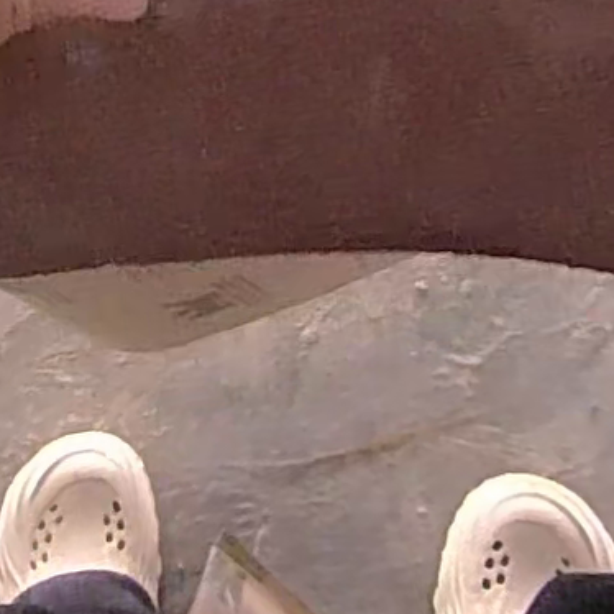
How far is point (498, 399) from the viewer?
69.0 centimetres

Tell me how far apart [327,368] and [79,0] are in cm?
49.3

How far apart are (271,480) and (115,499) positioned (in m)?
0.12

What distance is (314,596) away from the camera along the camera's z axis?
0.68m

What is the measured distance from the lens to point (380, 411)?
67.7 cm

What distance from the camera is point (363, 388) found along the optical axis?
0.68 metres

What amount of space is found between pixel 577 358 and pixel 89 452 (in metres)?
0.34

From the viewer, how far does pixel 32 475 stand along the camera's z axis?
62.5 centimetres

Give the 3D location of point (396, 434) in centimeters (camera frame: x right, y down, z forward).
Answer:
(5.8, 8.9, 68.0)

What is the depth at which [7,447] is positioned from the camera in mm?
666

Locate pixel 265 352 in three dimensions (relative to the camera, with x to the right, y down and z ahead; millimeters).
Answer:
(-32, 32, 674)

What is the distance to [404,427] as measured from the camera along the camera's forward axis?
681mm

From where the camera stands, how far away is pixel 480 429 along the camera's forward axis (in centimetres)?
68.8

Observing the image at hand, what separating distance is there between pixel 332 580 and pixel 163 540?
12.2 cm

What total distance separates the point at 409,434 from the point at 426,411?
0.02 m

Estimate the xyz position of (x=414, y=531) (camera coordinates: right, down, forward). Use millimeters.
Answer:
(70, 155, 682)

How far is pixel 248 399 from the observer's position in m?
0.67
